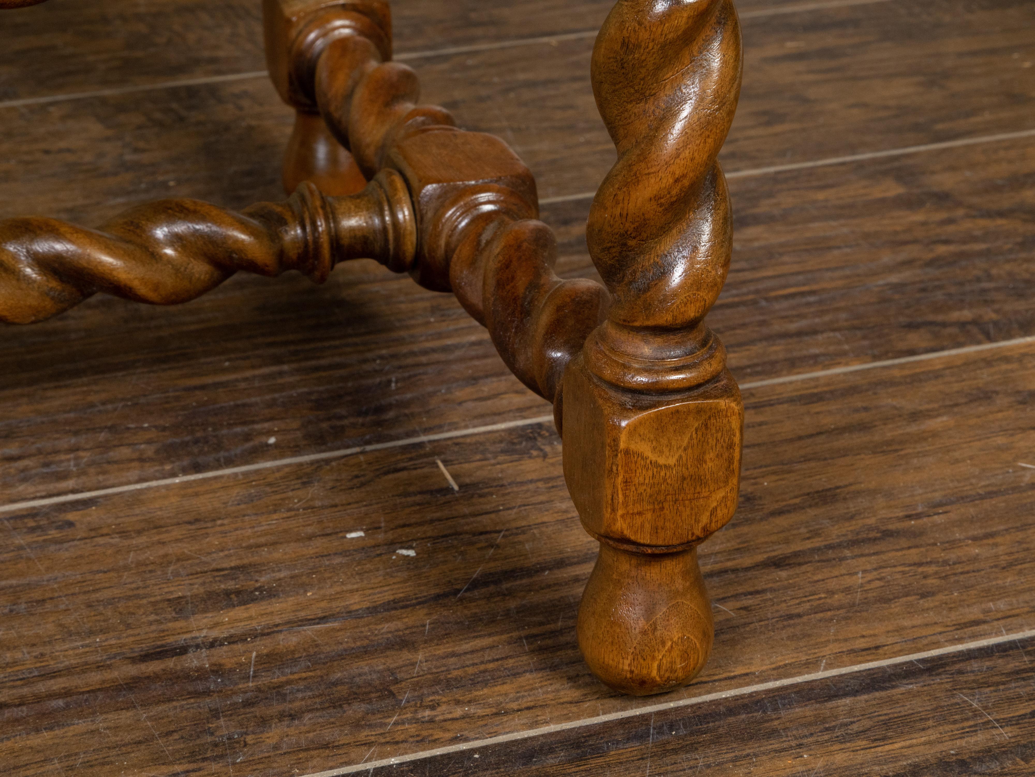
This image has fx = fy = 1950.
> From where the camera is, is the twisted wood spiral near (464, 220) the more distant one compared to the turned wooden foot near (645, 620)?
Yes.
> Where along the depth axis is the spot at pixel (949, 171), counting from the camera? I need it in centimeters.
Around 109 centimeters.
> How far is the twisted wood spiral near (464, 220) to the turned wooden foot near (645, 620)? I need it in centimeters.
Around 22 centimeters.
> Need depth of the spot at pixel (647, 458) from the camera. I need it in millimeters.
Around 672 millimeters.
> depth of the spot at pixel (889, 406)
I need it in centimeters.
Around 88 centimeters.
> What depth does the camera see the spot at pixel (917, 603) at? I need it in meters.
Around 0.76 meters.
